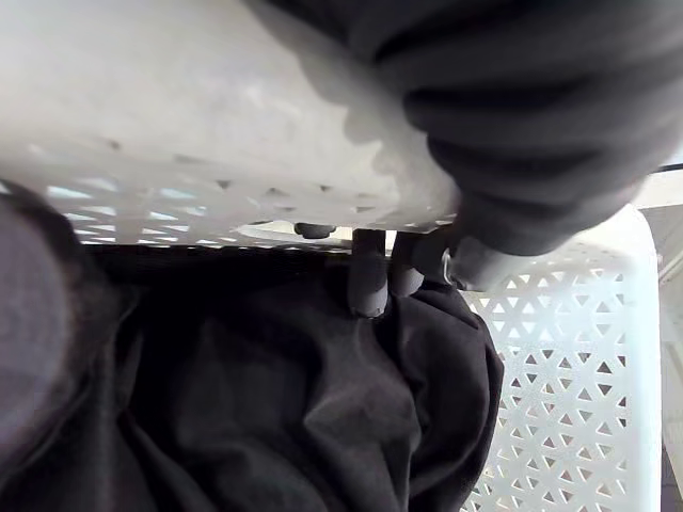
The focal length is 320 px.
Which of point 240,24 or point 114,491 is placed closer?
point 240,24

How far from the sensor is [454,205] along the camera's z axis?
3.24 inches

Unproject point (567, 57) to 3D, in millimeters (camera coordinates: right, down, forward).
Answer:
(24, -23, 36)

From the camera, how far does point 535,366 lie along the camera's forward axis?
18.5 cm

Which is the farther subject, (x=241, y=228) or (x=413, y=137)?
(x=241, y=228)

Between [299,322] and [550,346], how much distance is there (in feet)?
0.478

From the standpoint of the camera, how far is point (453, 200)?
8.0 centimetres

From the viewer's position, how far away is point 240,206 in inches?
3.02

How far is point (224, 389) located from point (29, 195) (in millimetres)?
72

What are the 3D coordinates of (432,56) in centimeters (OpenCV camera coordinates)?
(1.1, -2.8, 4.3)

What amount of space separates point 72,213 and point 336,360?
3.26 inches

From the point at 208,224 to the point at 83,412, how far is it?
0.052 meters

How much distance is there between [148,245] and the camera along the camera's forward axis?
0.118 metres

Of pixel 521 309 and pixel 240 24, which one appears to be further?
pixel 521 309

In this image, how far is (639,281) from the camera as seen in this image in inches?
5.90

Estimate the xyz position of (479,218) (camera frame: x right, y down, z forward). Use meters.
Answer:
(0.028, -0.010, 0.070)

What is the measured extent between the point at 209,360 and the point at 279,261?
49 millimetres

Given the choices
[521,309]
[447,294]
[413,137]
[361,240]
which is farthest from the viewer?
[521,309]

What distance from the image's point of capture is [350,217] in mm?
87

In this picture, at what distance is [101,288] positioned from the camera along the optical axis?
0.071 metres

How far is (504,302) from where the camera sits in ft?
0.651

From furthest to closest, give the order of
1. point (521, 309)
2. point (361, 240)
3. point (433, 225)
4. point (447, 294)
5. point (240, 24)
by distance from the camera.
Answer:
1. point (521, 309)
2. point (447, 294)
3. point (361, 240)
4. point (433, 225)
5. point (240, 24)

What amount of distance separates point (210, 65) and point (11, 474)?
0.270ft
